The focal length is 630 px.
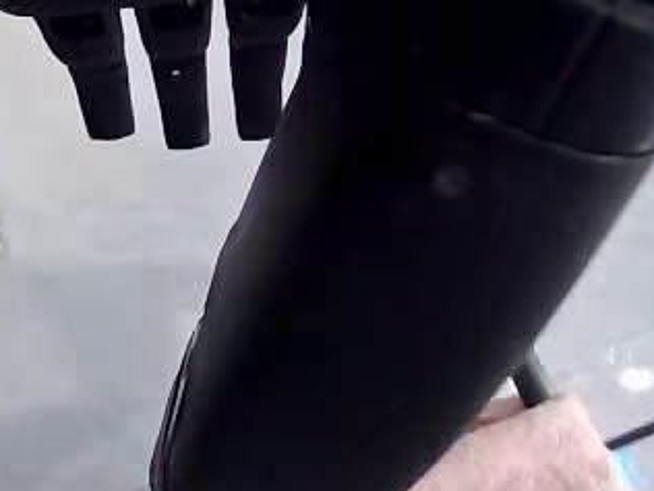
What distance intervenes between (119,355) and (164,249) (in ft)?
0.209

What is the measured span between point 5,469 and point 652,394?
34.2 centimetres

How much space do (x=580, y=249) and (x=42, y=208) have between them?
13.99 inches

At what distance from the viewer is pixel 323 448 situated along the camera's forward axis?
6.9cm

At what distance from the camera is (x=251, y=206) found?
0.066m

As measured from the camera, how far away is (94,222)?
1.167ft

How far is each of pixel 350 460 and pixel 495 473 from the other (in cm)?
22.9

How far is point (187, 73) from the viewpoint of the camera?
0.447 feet

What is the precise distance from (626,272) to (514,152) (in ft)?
1.151

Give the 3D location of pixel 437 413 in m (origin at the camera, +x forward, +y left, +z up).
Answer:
(0.066, -0.011, -0.016)

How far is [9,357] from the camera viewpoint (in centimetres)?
33.9

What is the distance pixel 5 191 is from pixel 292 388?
13.85 inches

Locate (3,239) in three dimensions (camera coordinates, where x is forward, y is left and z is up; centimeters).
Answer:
(35.1, 19.3, 0.3)

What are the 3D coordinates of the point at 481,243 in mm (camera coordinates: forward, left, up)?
(56, -13, 0)

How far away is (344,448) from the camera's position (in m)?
0.068

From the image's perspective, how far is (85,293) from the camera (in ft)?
1.141

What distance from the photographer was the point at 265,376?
2.60 inches

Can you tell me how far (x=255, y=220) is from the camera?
2.53 inches
